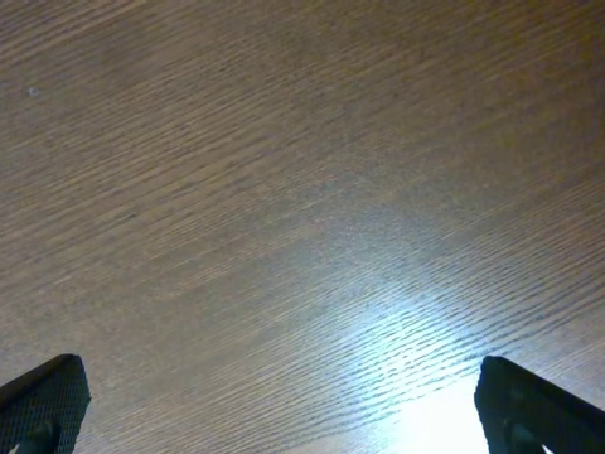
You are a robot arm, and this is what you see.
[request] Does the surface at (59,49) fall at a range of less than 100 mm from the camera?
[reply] No
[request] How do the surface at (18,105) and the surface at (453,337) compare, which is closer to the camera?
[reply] The surface at (18,105)
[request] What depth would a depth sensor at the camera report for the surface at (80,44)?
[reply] 191 mm
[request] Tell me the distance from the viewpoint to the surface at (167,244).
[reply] 217 mm
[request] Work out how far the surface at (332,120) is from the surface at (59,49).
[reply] 140 mm
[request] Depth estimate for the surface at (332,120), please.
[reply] 223 mm
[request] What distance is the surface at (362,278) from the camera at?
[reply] 244 mm
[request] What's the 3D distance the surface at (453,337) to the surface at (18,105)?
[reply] 278 mm
